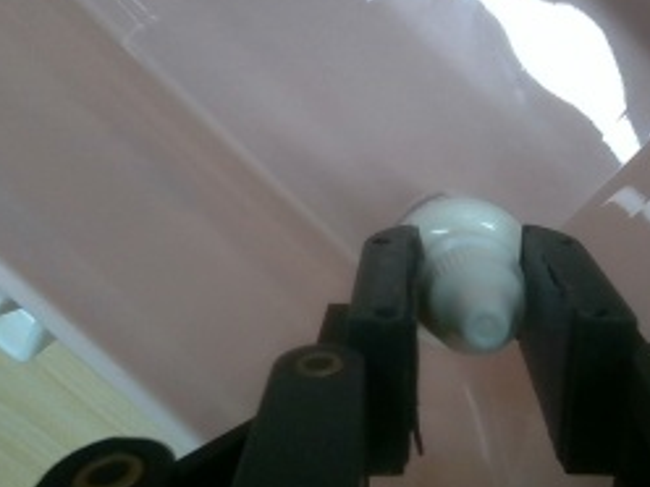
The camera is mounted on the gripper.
<question>If you measured from the camera, would the spot at (475,116) or the small white bottle @ (467,273) be closer? Reply in plain English.</question>
<answer>Looks like the small white bottle @ (467,273).</answer>
<question>Which sits further from the lens, the spot at (294,480) or the spot at (376,297)? Reply in plain English.</question>
<answer>The spot at (376,297).</answer>
<question>Give the 3D distance separating the small white bottle @ (467,273) and the spot at (294,480). I need it in centimeters. Reply in plain English.</question>
<answer>5 cm or so.</answer>
<question>Compute the depth of the spot at (30,166) in camera coordinates. I need it in centimeters. Reply in plain English.</question>
<answer>About 11 cm from the camera.</answer>
<question>How much distance separates the camera from the spot at (635,362)? I need it in centimeters. Reply in plain English.</question>
<answer>I'd say 6 cm.</answer>
<question>whether the spot at (368,9) is farther from the viewer than the spot at (619,302)
Yes or no?</question>
<answer>yes</answer>
<question>How far apart, point to point, are the spot at (619,302) and the spot at (635,362)? I need it in centimeters. Reply in plain English.</question>
<answer>About 1 cm, straight-line.</answer>
